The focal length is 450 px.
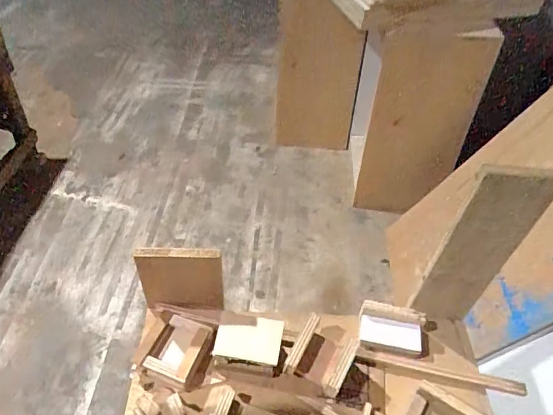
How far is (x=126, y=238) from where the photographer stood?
179.7cm

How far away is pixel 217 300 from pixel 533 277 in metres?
0.97

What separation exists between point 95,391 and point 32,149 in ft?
4.04

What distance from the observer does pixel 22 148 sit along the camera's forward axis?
2057 mm

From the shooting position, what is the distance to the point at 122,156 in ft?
6.74

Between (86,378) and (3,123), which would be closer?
(86,378)

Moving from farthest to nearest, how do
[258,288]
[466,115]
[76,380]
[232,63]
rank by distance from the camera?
[232,63] > [466,115] > [258,288] > [76,380]

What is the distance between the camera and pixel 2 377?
1.45m

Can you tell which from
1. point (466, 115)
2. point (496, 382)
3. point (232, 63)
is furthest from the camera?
point (232, 63)

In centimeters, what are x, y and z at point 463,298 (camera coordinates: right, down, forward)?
(29.7, 14.4, 72.5)

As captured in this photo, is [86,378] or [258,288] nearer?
[86,378]

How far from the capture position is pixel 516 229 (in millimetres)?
627

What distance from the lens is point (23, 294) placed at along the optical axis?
1.62m

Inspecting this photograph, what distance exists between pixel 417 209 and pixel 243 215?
694mm

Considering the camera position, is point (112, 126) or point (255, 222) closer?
point (255, 222)

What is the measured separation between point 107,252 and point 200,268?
123.4 centimetres

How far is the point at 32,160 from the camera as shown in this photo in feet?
6.73

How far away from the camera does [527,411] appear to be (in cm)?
112.5

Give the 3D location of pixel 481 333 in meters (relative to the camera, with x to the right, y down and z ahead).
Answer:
(0.587, 0.359, 1.311)

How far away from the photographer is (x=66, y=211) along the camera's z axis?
6.242 feet

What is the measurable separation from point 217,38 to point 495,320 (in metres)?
1.44

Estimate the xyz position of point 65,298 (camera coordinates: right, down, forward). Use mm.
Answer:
(-771, 332, 1597)

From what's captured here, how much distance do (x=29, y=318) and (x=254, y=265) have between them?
2.814 ft
